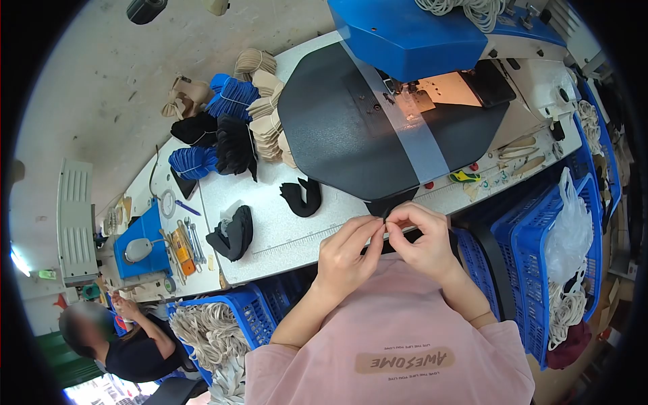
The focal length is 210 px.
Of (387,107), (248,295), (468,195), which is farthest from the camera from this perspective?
(248,295)

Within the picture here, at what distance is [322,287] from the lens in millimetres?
262

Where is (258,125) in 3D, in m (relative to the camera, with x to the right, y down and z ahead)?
(-0.128, -0.160, 0.348)

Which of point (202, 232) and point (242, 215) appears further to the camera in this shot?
point (202, 232)

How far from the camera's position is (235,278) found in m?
0.463

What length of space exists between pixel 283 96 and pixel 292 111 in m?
0.028

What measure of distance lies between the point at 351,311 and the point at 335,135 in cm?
24.8

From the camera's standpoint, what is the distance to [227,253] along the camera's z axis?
416 mm

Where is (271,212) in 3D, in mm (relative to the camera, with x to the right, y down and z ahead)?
(-120, 3, 438)

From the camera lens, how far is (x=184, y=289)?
1.719ft

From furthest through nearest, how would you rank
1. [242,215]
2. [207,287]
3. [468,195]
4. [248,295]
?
[248,295] → [207,287] → [242,215] → [468,195]

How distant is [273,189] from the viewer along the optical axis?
43.6cm

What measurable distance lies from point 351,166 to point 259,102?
0.284m

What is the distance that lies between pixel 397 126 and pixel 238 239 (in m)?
0.364

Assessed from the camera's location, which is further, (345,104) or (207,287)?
(207,287)

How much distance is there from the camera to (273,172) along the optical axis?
17.20 inches

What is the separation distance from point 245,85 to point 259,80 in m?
0.052

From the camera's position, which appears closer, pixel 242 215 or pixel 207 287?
pixel 242 215

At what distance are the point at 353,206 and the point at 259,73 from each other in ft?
1.160

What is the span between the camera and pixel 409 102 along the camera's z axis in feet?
0.674

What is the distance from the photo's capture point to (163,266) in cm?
55.4

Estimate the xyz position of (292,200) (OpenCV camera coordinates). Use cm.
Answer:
(-6.9, -2.2, 41.2)

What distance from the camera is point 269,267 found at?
44.1 centimetres
